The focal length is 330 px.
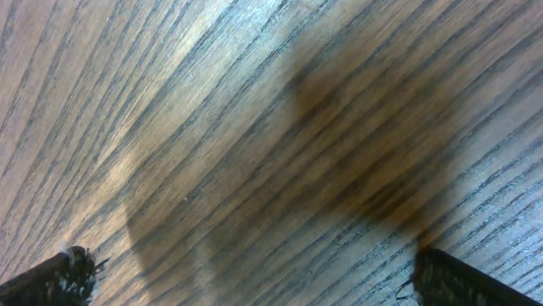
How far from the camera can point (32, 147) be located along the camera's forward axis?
0.114 metres

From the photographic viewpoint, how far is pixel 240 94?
95 millimetres

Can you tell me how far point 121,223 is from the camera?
11.6 centimetres

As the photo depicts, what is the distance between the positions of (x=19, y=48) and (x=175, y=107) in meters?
0.057

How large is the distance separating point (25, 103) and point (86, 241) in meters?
0.054

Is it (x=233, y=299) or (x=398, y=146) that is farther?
(x=233, y=299)

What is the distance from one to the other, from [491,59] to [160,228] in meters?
0.109

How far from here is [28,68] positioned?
0.345ft

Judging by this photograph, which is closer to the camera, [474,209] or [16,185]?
[474,209]

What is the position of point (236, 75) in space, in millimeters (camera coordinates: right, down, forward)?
(-10, -22, 93)

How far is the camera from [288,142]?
9.6 cm

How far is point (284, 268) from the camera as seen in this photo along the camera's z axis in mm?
109

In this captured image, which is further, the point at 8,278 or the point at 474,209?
the point at 8,278

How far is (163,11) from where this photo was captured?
9.2 cm

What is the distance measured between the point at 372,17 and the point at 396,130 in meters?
0.030

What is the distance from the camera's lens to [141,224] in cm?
11.5

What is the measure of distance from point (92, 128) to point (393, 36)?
96 millimetres

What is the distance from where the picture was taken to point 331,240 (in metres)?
0.103

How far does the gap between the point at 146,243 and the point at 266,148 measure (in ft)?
0.190

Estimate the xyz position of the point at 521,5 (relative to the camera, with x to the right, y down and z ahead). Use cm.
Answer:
(5.8, -3.4, 7.6)

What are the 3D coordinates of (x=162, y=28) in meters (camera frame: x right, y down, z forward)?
(-0.031, -0.036, 0.093)
